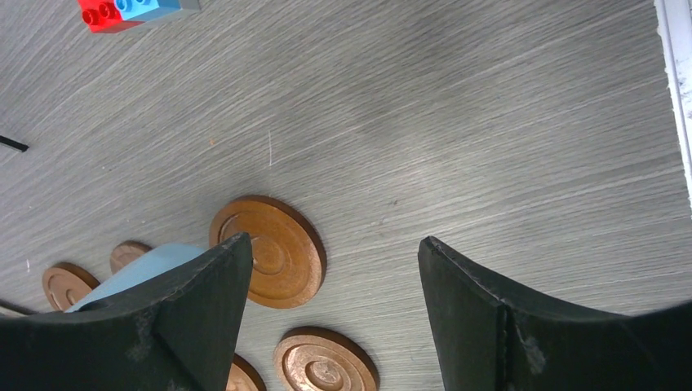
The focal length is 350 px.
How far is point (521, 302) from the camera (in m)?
0.077
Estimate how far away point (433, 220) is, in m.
0.251
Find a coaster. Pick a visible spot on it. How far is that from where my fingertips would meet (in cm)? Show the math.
Where the fingertips would meet: at (334, 242), depth: about 14.9 cm
Coaster: at (289, 262), depth: about 30.1 cm
Forward = object depth - fingertip depth = 30.1 - 14.9 = 15.2 cm
Right of the fingertips: about -4.2 cm
Down from the fingertips: about 3.5 cm
Straight-line distance = sqrt(forward^2 + right^2 + down^2) = sqrt(15.2^2 + (-4.2)^2 + 3.5^2) = 16.2 cm
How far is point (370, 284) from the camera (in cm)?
29.3
